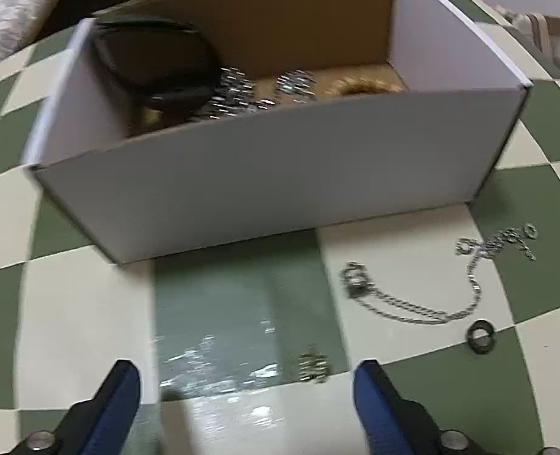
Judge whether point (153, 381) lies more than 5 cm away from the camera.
Yep.
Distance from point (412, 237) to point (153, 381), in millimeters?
My estimate is 123 mm.
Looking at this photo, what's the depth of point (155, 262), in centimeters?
Looks like 15.7 cm.
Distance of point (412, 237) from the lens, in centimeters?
About 15.6 cm.
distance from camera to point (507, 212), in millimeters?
About 160 mm.
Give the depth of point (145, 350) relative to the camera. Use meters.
About 0.137 m from the camera.
